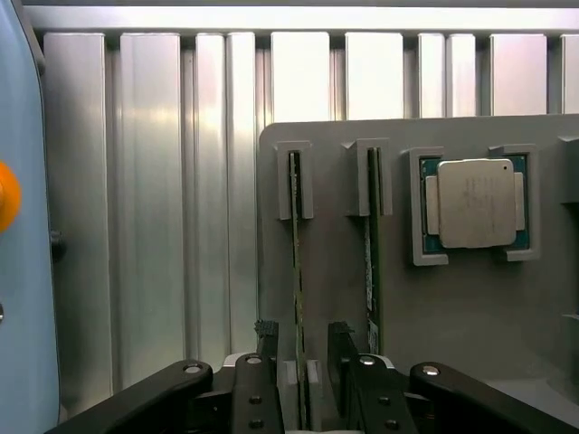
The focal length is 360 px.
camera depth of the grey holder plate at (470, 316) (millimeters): 187
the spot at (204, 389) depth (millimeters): 95
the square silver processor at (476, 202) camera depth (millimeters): 172
